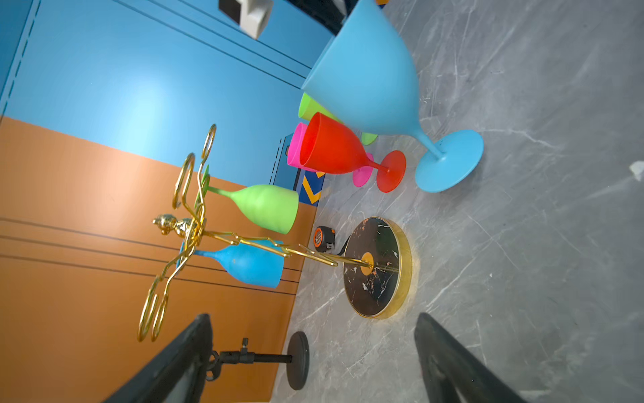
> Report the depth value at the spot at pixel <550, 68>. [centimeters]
Roughly 22.9 centimeters from the viewpoint.
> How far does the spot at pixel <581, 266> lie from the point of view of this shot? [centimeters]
The spot at pixel <581, 266> sits about 17.8 centimeters away.
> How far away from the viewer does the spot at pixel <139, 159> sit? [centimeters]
That's 57.1 centimeters.
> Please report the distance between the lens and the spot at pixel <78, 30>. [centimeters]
Maybe 52.3 centimeters.
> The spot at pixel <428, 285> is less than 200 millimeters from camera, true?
no
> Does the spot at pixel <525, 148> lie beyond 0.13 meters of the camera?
yes
